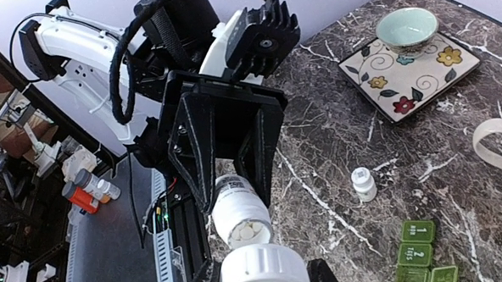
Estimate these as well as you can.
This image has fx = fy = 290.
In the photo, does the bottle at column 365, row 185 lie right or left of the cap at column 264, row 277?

right

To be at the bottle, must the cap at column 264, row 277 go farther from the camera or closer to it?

farther

